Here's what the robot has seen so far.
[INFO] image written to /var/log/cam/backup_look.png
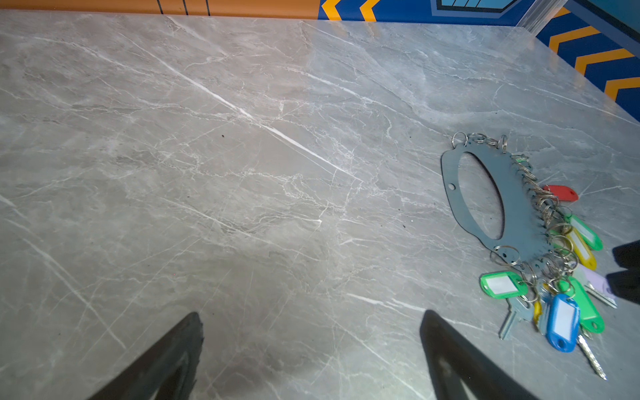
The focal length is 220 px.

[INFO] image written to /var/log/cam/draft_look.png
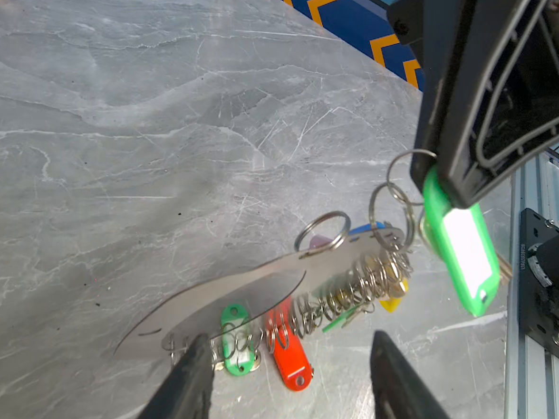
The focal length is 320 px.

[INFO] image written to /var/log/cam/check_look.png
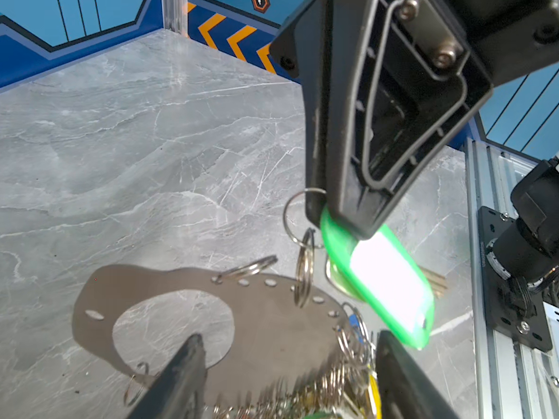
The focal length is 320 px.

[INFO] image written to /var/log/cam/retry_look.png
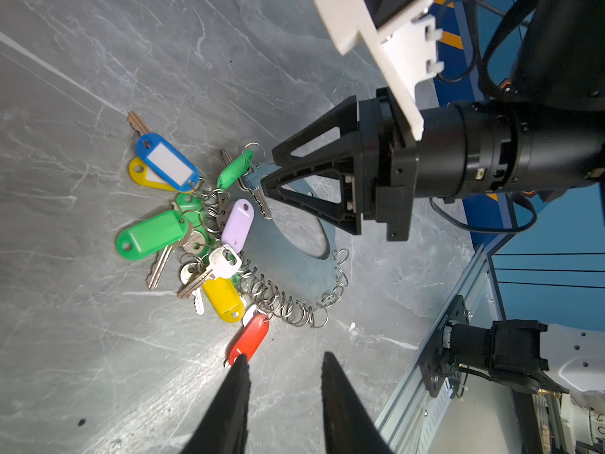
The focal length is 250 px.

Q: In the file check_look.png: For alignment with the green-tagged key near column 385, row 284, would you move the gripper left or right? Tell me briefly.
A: From what I can see, right.
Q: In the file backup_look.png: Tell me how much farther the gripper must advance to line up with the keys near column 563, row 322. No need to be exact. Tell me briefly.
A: About 3 inches along the axis.
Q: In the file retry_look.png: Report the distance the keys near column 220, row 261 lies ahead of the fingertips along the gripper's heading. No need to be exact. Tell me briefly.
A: Looks like 4 inches.
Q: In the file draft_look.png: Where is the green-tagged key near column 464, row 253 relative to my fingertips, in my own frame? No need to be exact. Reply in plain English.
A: Should be 2 inches to the right, 1 inch up and 1 inch forward.
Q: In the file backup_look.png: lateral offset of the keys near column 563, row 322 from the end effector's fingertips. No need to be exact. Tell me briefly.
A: Should be 9 inches to the right.
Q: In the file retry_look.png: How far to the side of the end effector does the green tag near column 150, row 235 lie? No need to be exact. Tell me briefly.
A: About 4 inches to the left.
